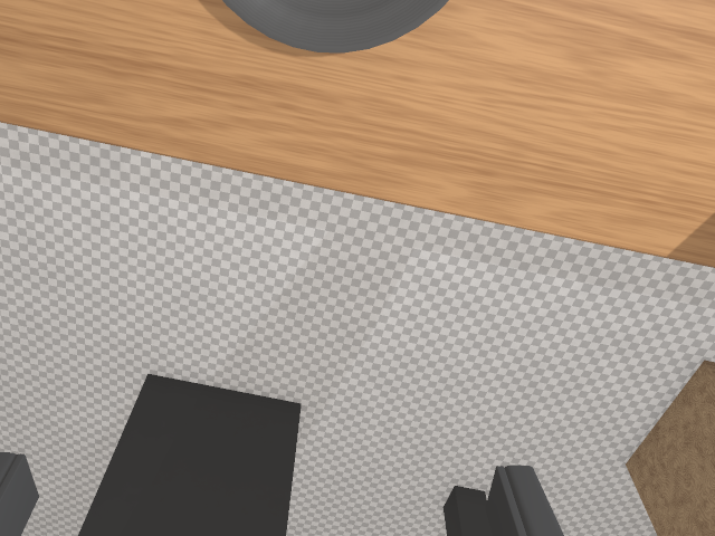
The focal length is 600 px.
gap between jaw tips and the spot at 171,149?
[A] 17.5 inches
[B] 10.2 inches
[C] 29.9 inches
[D] 51.4 inches
=> B
Does the spot at 435,44 lie closer than 24 inches to the tips of the claw?
[A] Yes
[B] No
=> A
up/down in my cam frame to face the spot at 339,114
[A] down
[B] up
=> B
Is the spot at 339,114 left or right of the gripper, and by how much?
[A] left by 1.0 inches
[B] right by 1.0 inches
=> B
